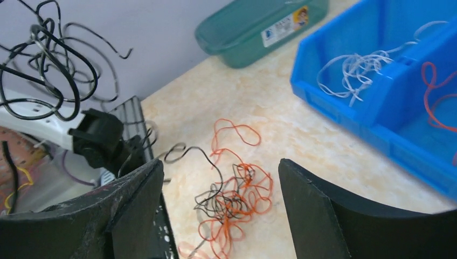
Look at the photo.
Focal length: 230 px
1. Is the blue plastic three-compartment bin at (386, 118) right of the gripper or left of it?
right
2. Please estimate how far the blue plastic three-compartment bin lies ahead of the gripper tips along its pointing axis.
4.8 inches
